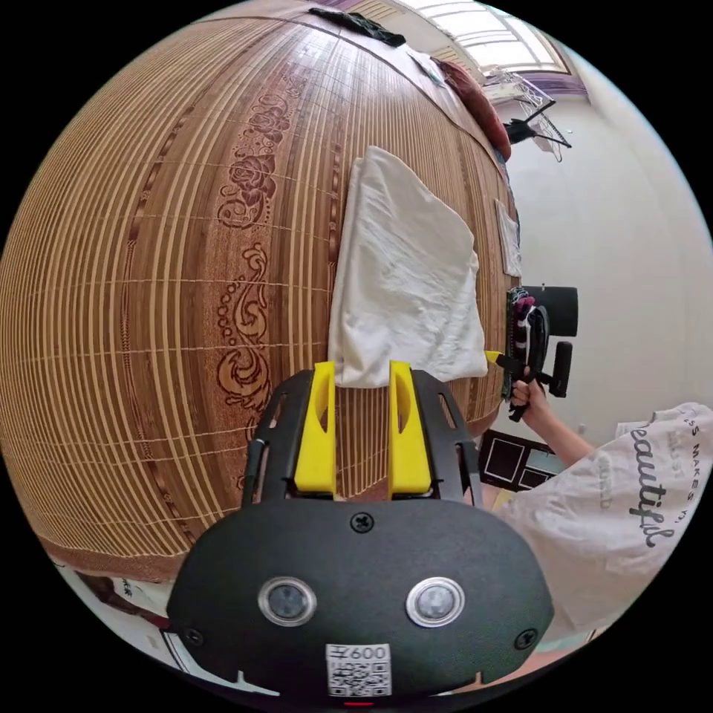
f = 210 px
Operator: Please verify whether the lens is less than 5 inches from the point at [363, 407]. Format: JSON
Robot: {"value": false}
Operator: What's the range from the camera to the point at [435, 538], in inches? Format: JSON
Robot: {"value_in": 1.7}
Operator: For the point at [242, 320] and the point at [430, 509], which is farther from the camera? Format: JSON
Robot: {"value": "point at [242, 320]"}
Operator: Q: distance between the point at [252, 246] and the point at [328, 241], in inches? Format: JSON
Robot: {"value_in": 4.1}
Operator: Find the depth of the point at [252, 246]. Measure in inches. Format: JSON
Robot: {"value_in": 8.0}
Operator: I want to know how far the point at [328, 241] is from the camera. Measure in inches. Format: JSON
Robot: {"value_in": 10.3}
